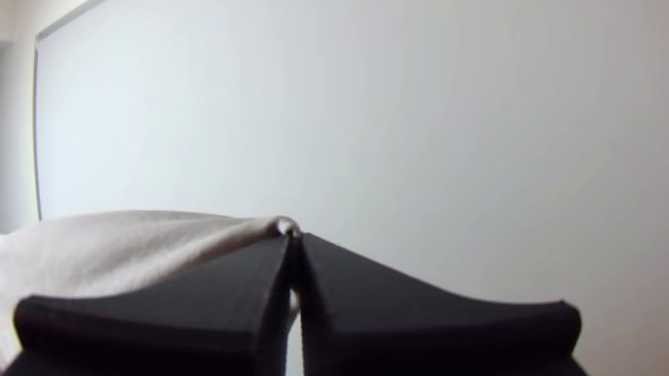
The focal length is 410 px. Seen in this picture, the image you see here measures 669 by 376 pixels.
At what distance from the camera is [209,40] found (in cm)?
74.2

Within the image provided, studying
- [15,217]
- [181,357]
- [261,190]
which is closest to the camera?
[181,357]

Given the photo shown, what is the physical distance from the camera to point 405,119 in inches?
24.68

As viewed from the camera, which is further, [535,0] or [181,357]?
[535,0]

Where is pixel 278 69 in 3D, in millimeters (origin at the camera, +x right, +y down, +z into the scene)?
(-99, -210, 693)

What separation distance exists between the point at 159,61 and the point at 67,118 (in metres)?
0.396

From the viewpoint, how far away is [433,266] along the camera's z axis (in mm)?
641

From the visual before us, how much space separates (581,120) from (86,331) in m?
0.657

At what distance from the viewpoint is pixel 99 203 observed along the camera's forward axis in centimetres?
89.4

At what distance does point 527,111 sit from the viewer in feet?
1.847

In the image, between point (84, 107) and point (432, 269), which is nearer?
point (432, 269)

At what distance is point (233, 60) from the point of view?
28.53 inches

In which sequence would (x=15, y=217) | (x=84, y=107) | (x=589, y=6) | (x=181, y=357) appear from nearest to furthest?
1. (x=181, y=357)
2. (x=589, y=6)
3. (x=84, y=107)
4. (x=15, y=217)

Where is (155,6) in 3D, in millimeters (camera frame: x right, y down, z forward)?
(-406, -410, 791)

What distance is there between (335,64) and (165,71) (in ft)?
1.281

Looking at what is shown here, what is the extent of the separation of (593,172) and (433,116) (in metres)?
0.279

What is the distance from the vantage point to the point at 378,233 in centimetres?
66.4

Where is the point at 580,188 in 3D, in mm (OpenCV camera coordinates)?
(386, 12, 551)

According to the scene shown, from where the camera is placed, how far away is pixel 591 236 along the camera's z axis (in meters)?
0.553

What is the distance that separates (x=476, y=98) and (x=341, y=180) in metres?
0.257

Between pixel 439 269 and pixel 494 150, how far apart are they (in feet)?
0.683

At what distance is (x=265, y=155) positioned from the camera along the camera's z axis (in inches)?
28.17

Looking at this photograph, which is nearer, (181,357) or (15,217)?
(181,357)
